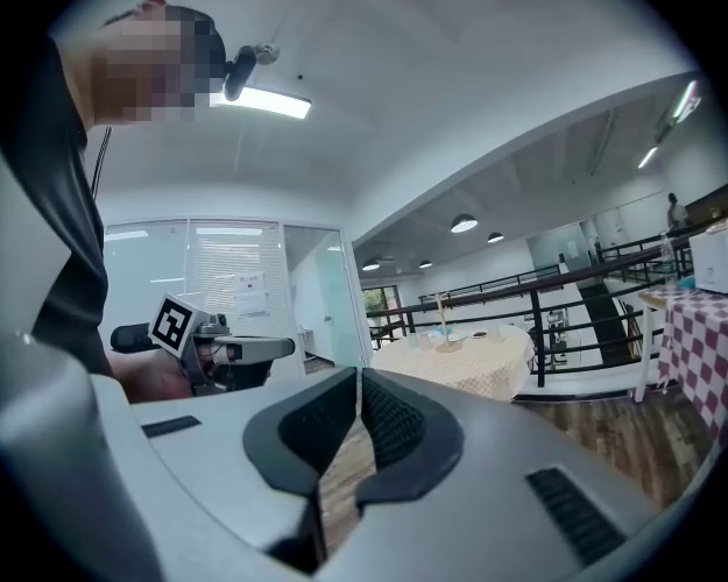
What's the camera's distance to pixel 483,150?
around 4 ft
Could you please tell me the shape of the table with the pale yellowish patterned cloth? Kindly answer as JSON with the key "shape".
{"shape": "round"}
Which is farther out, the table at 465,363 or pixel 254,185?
pixel 254,185
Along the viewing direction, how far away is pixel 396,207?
around 7 ft
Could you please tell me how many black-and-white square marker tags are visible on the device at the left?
One marker tag
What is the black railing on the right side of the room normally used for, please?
Preventing people from falling
